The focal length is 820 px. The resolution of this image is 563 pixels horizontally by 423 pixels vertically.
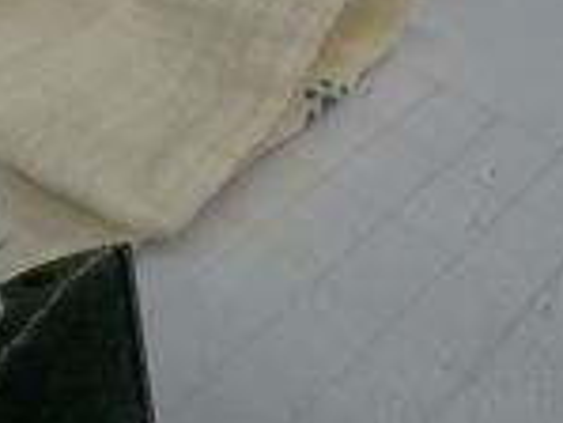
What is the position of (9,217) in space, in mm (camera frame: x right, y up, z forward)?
(-59, -2, 195)

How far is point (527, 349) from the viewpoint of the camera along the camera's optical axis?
0.536 feet

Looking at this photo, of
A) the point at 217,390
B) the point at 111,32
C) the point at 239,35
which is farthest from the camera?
the point at 111,32

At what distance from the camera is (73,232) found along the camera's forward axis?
19.1 cm

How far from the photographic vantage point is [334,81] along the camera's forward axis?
0.22 m

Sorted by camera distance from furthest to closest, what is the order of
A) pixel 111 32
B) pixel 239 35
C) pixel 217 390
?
pixel 111 32 > pixel 239 35 > pixel 217 390

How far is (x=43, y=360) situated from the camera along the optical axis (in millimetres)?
79

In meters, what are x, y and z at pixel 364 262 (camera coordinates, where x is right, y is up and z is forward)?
(0.019, -0.011, 0.181)

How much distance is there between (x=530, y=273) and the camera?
0.580ft

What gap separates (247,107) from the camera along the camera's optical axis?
0.21m

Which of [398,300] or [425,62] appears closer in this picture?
[398,300]

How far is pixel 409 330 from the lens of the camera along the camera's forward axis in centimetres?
16.9

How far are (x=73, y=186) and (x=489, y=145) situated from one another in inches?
3.95

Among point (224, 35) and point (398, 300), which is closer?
point (398, 300)

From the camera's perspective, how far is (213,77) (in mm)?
218

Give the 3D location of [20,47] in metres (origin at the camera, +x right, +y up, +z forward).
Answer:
(-0.068, 0.044, 0.238)

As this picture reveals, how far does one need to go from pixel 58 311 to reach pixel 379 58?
164 mm

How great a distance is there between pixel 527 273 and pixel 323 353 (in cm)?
4.9

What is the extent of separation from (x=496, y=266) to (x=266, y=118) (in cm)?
6.6

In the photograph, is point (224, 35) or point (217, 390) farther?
point (224, 35)

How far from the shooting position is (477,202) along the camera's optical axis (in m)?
0.19

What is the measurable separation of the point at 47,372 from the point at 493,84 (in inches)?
6.75

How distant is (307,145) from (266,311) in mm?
52
